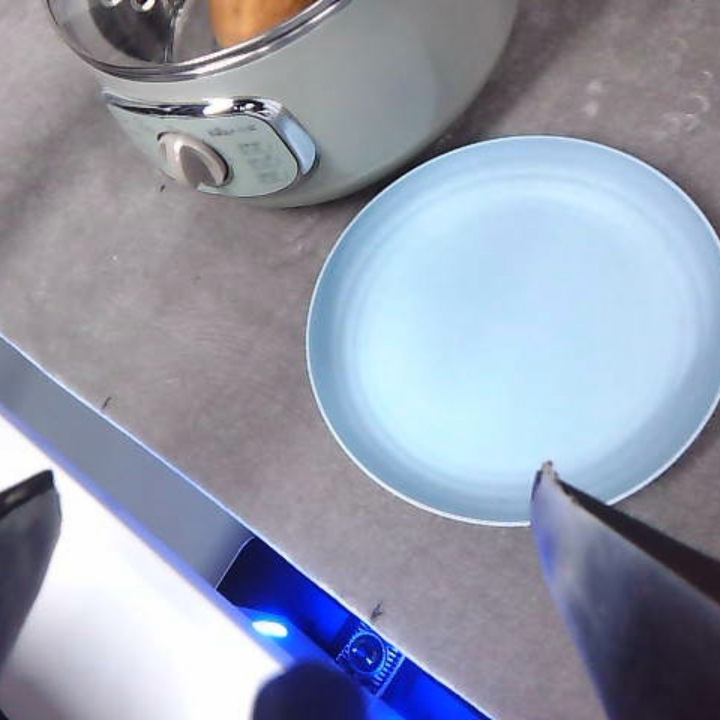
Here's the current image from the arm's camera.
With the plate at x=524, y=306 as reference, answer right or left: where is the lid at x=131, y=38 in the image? left
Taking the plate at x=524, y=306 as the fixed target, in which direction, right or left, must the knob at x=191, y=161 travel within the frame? right
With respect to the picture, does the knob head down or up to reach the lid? up
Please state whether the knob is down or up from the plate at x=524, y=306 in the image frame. up
